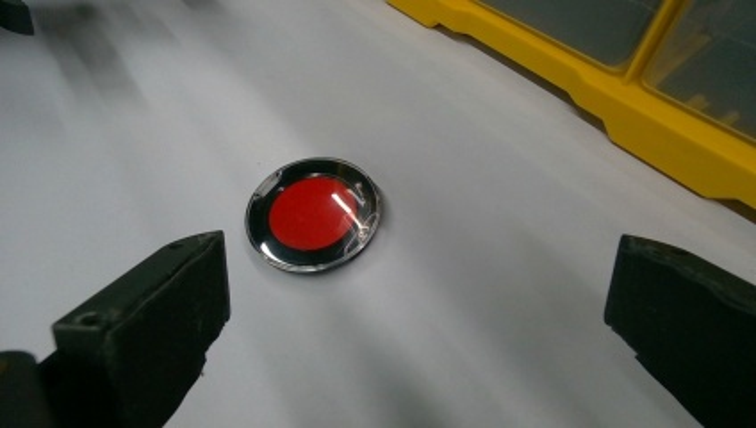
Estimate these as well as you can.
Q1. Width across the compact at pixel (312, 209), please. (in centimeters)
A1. ~6.1 centimeters

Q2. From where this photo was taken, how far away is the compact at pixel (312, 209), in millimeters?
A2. ~177 millimeters

